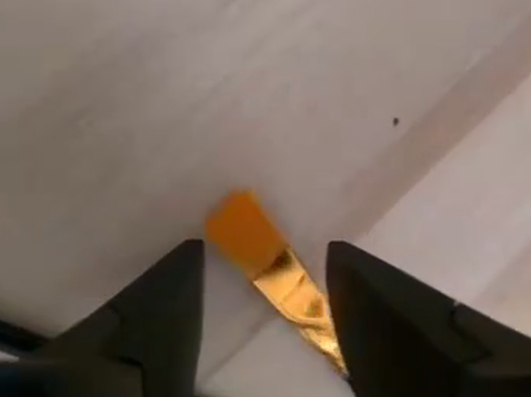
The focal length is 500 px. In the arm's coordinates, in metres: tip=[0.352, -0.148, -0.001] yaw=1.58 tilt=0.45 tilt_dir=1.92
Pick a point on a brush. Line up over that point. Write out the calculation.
Brush: at (267, 267)
Going straight down, the gripper lands at: (259, 261)
Error right in the image ~ 0.002 m
Error up in the image ~ -0.002 m
Image right, in the arm's axes = (cos(yaw), sin(yaw)) = (cos(1.58), sin(1.58)) = (-0.009, 1.000)
Image up, in the arm's axes = (-sin(yaw), cos(yaw)) = (-1.000, -0.009)
Move = error right * image right + error up * image up = 0.002 * (-0.009, 1.000) + (-0.002) * (-1.000, -0.009) = (0.002, 0.002) m
New position = tip + move = (0.352, -0.148) + (0.002, 0.002) = (0.354, -0.146) m
Distance to move = sqrt(0.002**2 + 0.002**2) = 0.003 m
Already lined up (within 0.02 m)? 0.003 < 0.02, so yes
